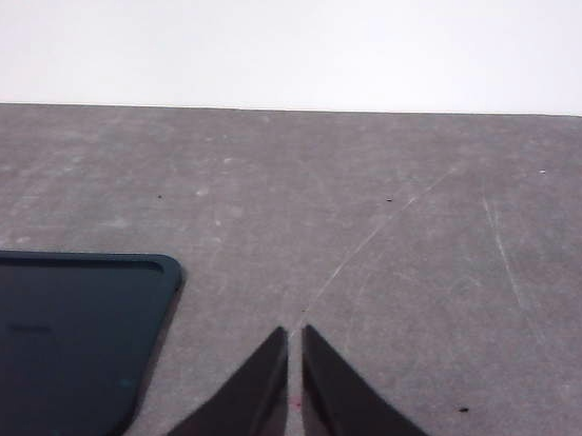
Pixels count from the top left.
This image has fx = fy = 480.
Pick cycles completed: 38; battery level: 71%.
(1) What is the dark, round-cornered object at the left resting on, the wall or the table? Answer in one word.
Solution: Table
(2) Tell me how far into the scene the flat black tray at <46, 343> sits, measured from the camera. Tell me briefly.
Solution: About 11.4 inches from the camera.
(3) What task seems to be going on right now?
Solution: No particular task is clear, as my gripper is just positioned over a mostly bare grey surface.
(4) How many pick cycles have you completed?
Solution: I have completed 38 pick cycles.
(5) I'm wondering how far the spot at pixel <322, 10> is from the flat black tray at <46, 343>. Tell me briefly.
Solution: Around 21.8 inches.
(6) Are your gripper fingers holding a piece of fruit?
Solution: No, there is no fruit between my gripper fingers.
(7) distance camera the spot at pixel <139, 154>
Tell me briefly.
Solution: Close to 22.3 inches.
